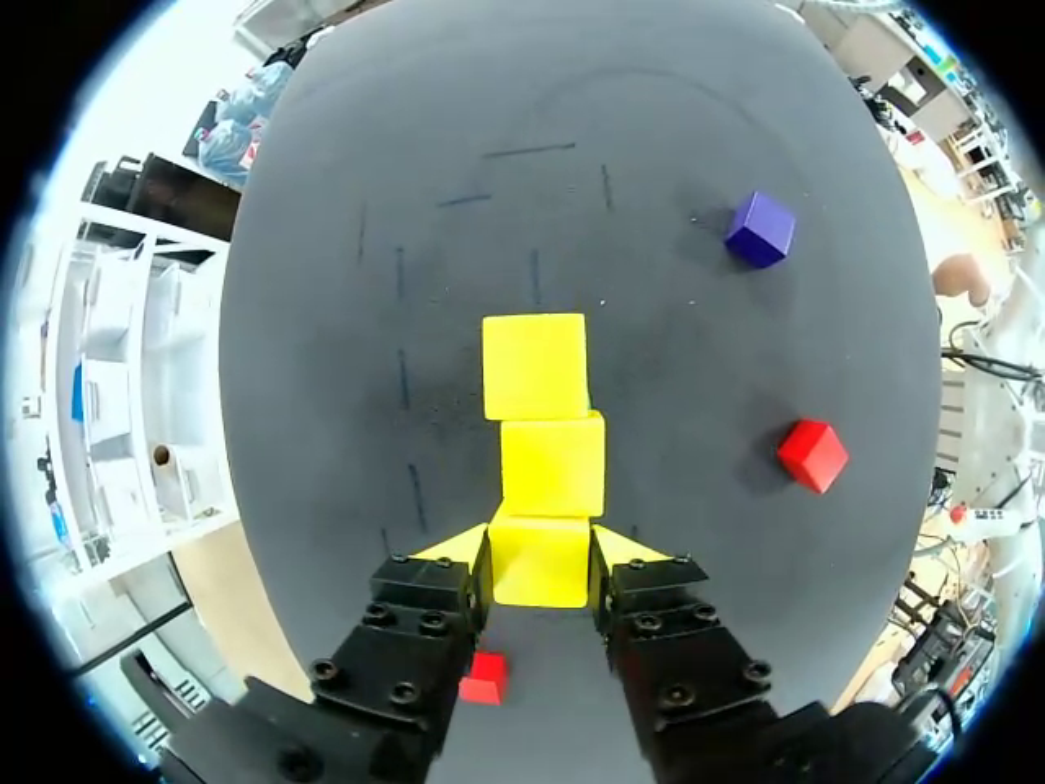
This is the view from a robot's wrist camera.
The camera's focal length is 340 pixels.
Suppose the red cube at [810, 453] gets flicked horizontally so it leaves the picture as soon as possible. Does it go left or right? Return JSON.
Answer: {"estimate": "right"}
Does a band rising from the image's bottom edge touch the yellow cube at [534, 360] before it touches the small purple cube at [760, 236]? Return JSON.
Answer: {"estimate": "yes"}
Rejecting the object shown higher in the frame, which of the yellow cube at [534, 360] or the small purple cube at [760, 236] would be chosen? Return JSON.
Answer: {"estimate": "the yellow cube"}
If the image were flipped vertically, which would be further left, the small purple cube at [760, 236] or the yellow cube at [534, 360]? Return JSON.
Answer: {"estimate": "the yellow cube"}
